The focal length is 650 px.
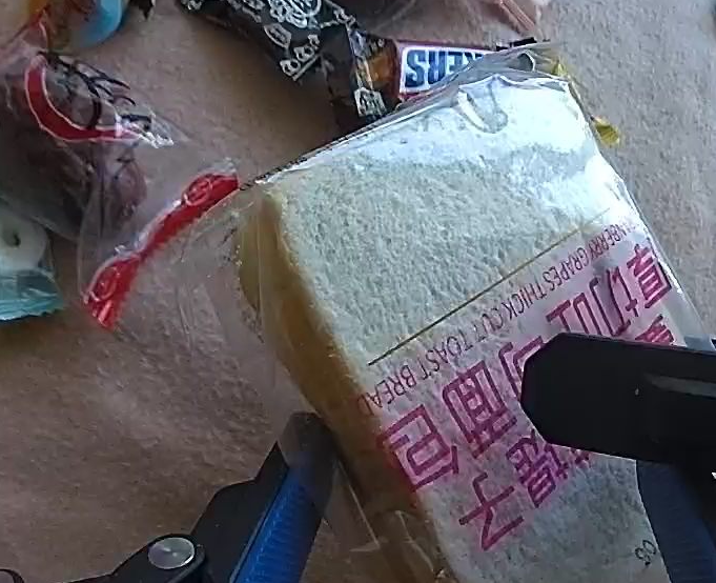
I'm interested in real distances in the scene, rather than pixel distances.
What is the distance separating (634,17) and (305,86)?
15.4 centimetres

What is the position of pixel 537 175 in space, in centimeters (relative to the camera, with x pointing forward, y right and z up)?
(11.9, 3.4, 2.2)

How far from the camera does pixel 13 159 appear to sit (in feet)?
0.405

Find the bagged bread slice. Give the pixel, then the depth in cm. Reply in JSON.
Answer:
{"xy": [459, 339], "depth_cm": 10.6}

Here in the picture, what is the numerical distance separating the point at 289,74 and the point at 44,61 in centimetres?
6.8

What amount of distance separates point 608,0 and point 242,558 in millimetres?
247

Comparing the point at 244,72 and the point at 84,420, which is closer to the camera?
the point at 84,420

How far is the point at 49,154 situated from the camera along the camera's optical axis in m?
0.122

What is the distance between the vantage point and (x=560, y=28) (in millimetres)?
219

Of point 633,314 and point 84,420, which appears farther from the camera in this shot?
point 84,420

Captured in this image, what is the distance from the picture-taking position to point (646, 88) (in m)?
0.230

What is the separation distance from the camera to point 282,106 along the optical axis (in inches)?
6.88

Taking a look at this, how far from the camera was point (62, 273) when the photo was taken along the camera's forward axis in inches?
5.64

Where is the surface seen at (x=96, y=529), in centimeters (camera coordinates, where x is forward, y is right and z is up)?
(13.8, -6.5, -5.6)

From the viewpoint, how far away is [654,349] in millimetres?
89

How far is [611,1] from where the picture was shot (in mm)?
233

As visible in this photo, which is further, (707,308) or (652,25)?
(652,25)

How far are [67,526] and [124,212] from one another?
7.4 centimetres
